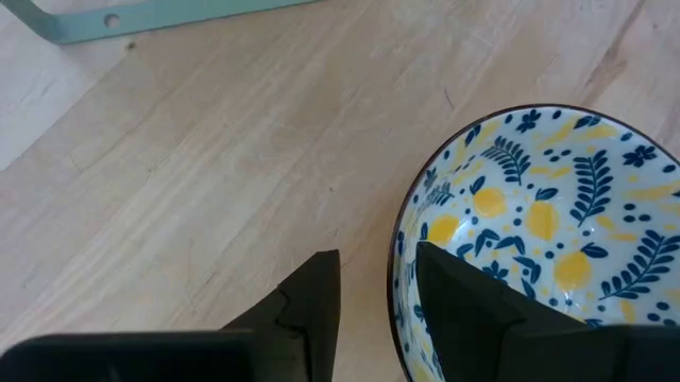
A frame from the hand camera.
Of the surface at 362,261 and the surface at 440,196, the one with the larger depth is the surface at 362,261.
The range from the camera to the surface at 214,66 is 161 mm.
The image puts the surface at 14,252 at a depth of 136 mm.
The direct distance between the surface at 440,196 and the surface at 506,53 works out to 105 mm.
